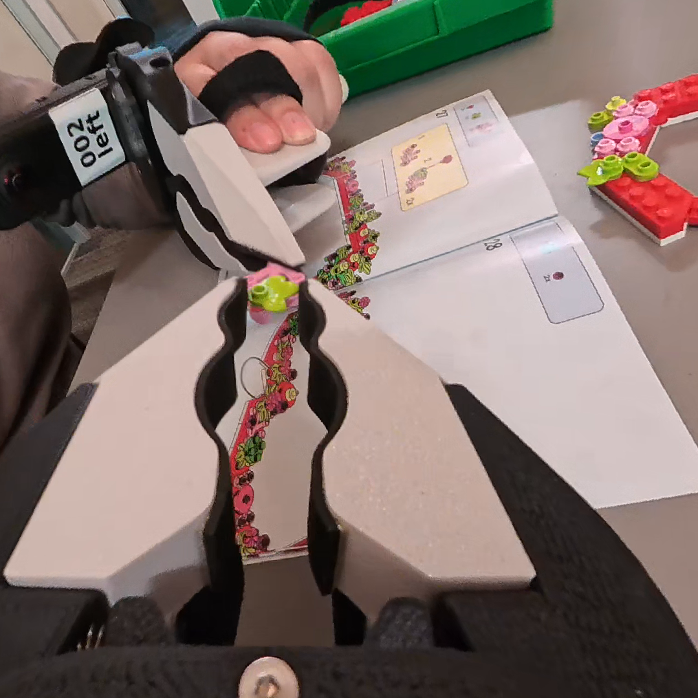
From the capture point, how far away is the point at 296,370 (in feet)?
0.731

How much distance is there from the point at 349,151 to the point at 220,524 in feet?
0.994

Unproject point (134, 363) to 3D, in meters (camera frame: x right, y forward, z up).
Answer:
(-0.042, 0.096, -0.003)

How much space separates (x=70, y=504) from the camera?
6.9 centimetres

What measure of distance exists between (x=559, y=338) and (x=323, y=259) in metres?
0.124

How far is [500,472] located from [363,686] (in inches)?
1.55

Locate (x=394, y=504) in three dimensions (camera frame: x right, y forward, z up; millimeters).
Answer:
(6, 76, -22)

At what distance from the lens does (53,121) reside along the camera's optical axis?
0.735ft

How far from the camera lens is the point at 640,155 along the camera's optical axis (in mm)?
218

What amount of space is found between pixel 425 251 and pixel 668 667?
196 mm

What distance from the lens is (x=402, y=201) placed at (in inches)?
10.76

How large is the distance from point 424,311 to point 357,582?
0.512 ft

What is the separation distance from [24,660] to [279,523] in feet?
0.448

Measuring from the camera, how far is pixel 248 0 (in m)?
0.381

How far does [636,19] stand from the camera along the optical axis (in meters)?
0.305

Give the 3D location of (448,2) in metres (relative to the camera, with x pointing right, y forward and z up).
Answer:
(0.056, 0.310, 0.204)

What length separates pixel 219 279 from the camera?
0.959 feet

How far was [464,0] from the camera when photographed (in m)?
0.309
